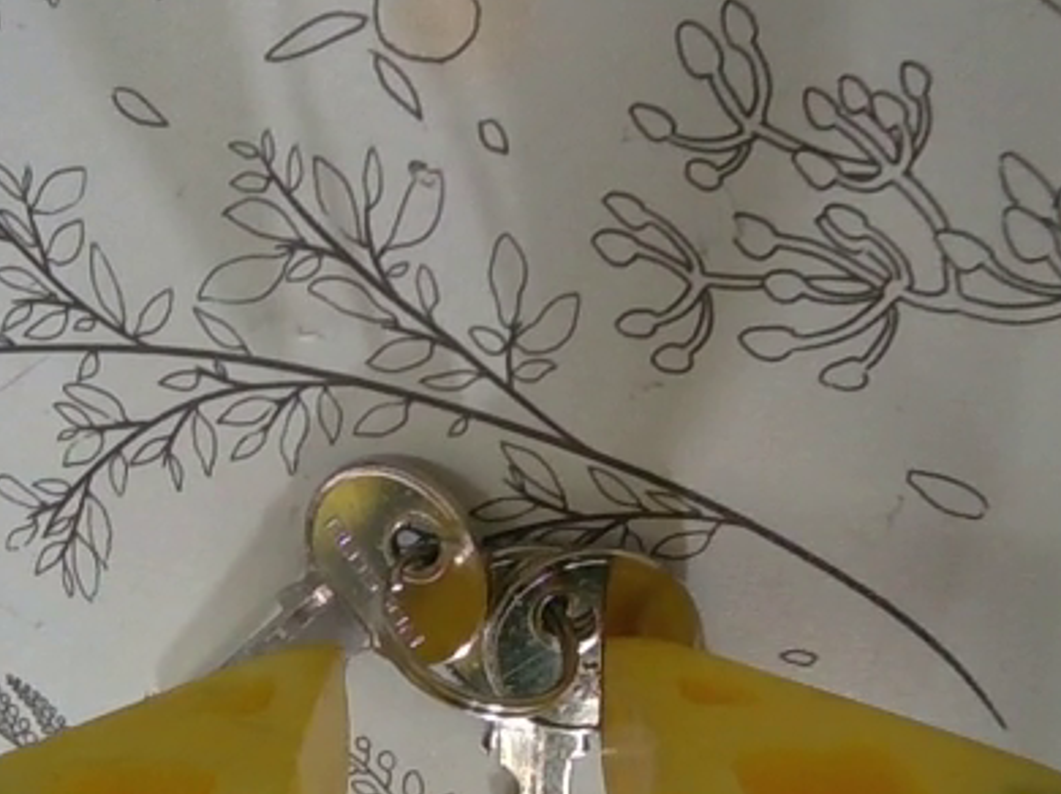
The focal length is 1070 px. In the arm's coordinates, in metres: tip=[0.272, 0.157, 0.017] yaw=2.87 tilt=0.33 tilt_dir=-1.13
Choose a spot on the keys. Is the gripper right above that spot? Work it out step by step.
Keys: at (401, 558)
Going straight down, the gripper lands at: (489, 657)
Offset right in the image: about -0.008 m
Offset up in the image: about 0.009 m
Image right, in the arm's axes = (cos(yaw), sin(yaw)) = (cos(2.87), sin(2.87)) = (-0.963, 0.268)
Image up, in the arm's axes = (-sin(yaw), cos(yaw)) = (-0.268, -0.963)
Move = offset right * image right + offset up * image up = -0.008 * (-0.963, 0.268) + 0.009 * (-0.268, -0.963) = (0.005, -0.011) m
Goal = tip + move = (0.272, 0.157) + (0.005, -0.011) = (0.277, 0.146) m
Length of the move = sqrt(0.005^2 + (-0.011)^2) = 0.012 m
Lined up (within 0.02 m)? 0.012 < 0.02, so yes
